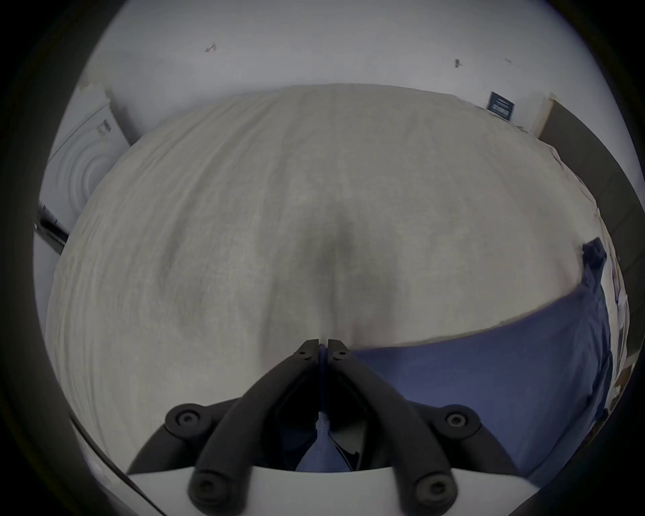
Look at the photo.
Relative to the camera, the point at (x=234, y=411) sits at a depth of 4.5 centimetres.
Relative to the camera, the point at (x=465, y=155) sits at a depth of 21.2 centimetres.
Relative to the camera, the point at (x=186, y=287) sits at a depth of 13.5 centimetres.
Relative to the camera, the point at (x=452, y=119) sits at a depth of 29.6 centimetres.
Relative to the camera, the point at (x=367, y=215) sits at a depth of 15.7 centimetres.
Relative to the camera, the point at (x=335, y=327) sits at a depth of 11.8 centimetres.
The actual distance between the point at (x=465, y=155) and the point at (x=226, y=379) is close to 39.1 centimetres.
